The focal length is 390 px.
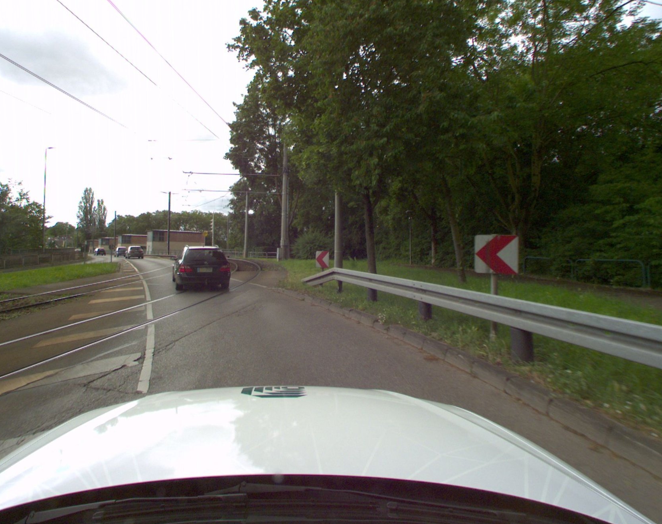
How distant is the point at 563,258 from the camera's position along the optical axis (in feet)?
53.9

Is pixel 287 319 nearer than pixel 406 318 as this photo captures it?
No

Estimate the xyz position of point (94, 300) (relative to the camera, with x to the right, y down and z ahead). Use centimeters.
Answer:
(-622, 103, 934)

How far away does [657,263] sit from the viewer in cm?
1427

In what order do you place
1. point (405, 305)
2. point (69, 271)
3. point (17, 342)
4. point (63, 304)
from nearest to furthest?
point (17, 342), point (405, 305), point (63, 304), point (69, 271)

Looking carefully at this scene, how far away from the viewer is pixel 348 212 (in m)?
39.2

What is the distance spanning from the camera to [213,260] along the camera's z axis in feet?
37.7

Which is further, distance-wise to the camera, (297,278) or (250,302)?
(297,278)

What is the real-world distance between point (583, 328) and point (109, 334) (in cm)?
639

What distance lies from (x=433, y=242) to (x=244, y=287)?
702 inches

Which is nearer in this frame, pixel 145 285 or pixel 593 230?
pixel 145 285

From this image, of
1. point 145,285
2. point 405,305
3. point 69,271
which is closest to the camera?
point 405,305

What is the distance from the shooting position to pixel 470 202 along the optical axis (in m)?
23.8

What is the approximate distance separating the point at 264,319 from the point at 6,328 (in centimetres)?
478

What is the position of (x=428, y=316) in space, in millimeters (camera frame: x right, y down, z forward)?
(1446, 821, 6434)

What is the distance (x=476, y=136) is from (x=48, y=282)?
1550 centimetres

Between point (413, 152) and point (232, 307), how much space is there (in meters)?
6.23

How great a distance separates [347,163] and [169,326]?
6.99m

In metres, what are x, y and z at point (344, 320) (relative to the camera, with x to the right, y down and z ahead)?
(0.19, 1.08, 7.50)

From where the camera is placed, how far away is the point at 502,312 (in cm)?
477

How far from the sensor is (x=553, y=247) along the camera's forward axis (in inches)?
696

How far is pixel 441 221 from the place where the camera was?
1098 inches

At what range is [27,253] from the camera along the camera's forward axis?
981 inches
